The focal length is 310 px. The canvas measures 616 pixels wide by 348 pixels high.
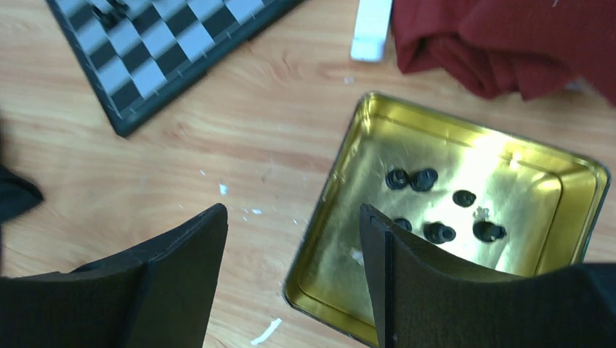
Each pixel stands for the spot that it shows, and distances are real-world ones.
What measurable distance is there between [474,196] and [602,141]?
0.349ft

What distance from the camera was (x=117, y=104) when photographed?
1.070 feet

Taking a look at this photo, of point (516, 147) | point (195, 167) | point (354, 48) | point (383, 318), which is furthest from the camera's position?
point (195, 167)

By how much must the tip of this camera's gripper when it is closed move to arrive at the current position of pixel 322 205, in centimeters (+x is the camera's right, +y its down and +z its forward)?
(2.1, 0.9, 11.7)

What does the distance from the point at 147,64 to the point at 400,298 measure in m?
0.342

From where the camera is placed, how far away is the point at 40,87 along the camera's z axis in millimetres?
375

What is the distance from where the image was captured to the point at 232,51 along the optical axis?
32.4 cm

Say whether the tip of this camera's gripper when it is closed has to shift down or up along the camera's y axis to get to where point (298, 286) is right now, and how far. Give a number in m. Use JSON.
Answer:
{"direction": "down", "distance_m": 0.078}

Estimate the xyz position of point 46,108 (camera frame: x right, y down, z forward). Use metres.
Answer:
(-0.307, -0.076, 0.367)

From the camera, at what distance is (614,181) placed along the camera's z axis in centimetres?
23.8

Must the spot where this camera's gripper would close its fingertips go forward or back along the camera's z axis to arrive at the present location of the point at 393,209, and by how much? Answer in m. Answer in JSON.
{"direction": "forward", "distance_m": 0.119}

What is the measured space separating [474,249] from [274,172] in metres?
0.182

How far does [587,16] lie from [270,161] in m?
0.233

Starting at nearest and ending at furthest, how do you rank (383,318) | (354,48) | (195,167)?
(383,318) → (354,48) → (195,167)

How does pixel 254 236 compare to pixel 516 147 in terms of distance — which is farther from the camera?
pixel 254 236

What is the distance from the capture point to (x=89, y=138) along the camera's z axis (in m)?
0.347

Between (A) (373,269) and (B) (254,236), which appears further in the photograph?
(B) (254,236)

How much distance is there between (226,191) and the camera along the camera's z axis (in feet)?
0.991

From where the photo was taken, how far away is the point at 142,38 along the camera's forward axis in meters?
0.334

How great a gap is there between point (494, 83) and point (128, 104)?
342 mm

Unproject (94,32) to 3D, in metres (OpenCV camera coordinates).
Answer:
(-0.239, -0.157, 0.349)

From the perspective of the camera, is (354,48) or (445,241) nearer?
(445,241)

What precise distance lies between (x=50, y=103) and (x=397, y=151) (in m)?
0.401

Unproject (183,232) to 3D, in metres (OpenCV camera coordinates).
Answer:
(-0.041, 0.020, 0.105)

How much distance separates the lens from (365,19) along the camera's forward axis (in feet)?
0.927

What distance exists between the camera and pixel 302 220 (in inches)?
11.12

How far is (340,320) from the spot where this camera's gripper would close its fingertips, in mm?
151
